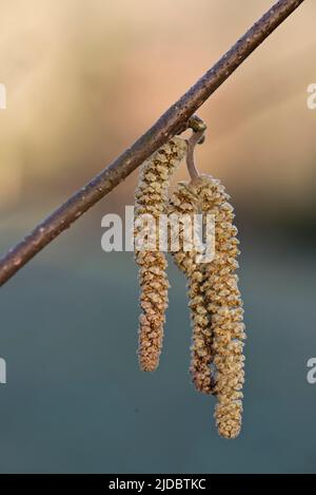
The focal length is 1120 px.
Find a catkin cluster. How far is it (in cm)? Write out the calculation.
Location: (200, 281)
Opposite edges: (166, 144), (225, 437)
Apparent size = √((225 − 166)² + (437 − 144)²) = 299 px
Physical size ≈ 5.7 cm
Depth = focal length × physical size ÷ apparent size = 1120 × 5.7 ÷ 299 = 21.4 cm
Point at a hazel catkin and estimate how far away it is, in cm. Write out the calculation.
Location: (154, 255)
Opposite edges: (147, 369), (162, 146)
Apparent size = √((162 − 147)² + (369 − 146)²) = 224 px
Physical size ≈ 4.3 cm
Depth = focal length × physical size ÷ apparent size = 1120 × 4.3 ÷ 224 = 21.5 cm
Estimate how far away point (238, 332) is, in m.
0.216
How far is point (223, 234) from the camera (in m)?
0.215
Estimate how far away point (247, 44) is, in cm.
20.2
